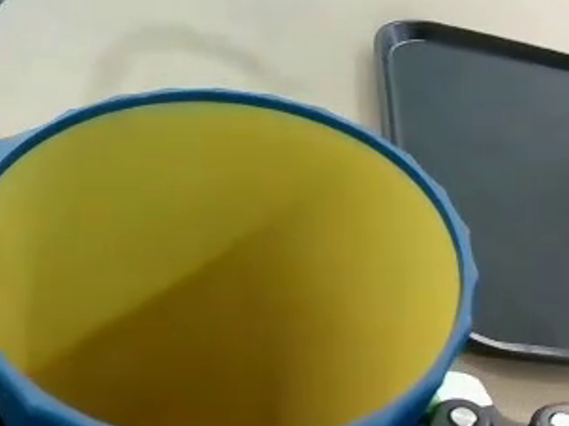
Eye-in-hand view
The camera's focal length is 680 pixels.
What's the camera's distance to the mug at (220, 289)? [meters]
0.148 meters.

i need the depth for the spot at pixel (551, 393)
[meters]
0.306 meters.

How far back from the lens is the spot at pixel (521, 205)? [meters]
0.406 meters.

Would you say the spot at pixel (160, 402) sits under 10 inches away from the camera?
Yes.

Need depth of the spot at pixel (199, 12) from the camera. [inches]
21.4 inches.

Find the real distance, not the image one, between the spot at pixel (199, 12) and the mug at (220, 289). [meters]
0.439 meters.

